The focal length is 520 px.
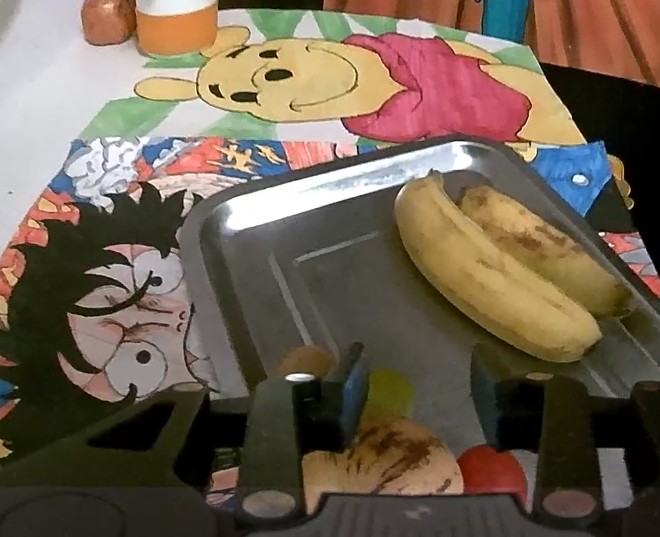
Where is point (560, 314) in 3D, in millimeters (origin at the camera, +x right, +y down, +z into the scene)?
(94, 20, 197)

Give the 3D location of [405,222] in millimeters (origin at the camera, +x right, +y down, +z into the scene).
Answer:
(37, -22, 250)

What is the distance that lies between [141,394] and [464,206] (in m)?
0.17

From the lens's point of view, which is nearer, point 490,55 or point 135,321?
point 135,321

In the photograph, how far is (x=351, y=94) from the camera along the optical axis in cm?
38.4

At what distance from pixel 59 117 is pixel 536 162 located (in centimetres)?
35.6

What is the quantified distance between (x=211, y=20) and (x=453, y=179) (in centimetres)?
28.3

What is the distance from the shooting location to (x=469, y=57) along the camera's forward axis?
1.455 feet

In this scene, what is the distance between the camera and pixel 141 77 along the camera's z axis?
0.40 meters

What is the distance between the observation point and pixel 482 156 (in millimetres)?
303

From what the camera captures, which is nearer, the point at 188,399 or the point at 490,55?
the point at 188,399

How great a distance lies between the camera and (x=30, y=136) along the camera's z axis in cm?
33.5

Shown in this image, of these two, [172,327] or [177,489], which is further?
[172,327]

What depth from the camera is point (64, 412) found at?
0.633 feet

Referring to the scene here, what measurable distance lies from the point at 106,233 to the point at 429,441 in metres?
0.21

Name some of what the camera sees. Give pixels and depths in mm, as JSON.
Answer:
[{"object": "reddish apple", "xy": [108, 14], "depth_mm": 419}, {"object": "red fruit", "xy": [494, 467], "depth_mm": 160}, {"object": "steel tray", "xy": [249, 236], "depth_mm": 270}, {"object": "striped pale melon", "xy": [386, 456], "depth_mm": 140}, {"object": "green fruit", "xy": [389, 390], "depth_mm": 198}]

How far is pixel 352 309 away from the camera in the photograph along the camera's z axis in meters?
0.24

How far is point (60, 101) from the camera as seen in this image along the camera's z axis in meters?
0.37
